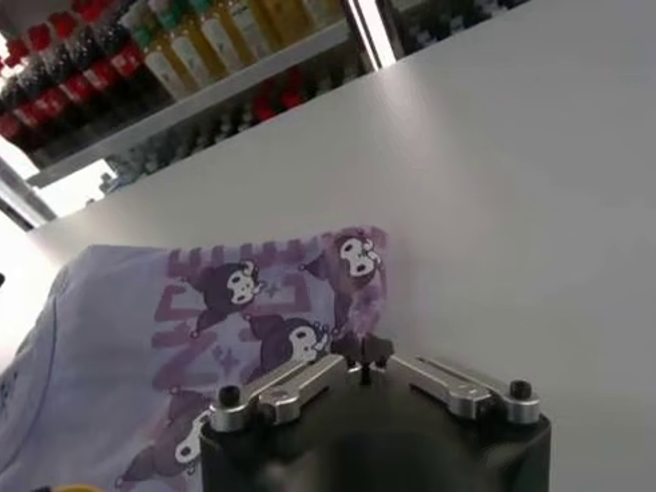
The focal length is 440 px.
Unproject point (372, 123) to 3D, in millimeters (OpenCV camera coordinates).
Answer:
(39, -107, 389)

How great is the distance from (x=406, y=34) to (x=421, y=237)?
3.300ft

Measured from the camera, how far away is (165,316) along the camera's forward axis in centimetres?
28.4

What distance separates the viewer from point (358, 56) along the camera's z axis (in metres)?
1.153

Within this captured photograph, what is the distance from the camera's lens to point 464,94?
1.167 ft

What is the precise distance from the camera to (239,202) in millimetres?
400

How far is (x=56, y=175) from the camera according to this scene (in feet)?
3.836

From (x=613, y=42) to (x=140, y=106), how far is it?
39.75 inches

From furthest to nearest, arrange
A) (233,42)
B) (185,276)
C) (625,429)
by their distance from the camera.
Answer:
(233,42)
(185,276)
(625,429)

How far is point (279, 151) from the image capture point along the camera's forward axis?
1.426ft

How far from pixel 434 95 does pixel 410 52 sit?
0.775 meters

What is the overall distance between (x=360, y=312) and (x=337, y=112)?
0.256 m

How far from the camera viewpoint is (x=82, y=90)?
1.029 metres

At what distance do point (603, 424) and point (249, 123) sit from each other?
110.9 centimetres

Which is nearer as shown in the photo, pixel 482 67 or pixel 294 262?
pixel 294 262

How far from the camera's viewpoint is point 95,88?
3.390 feet

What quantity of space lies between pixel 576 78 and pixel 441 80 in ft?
0.374

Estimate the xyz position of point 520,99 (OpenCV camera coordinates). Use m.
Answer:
(0.141, -0.107, 0.317)

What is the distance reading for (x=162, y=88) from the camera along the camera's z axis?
3.420 ft

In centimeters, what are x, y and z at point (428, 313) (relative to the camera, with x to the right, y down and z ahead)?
(5.1, 3.4, 22.2)

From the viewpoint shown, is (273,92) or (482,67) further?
(273,92)

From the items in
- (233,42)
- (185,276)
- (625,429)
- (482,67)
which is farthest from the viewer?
(233,42)

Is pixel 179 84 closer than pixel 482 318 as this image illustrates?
No
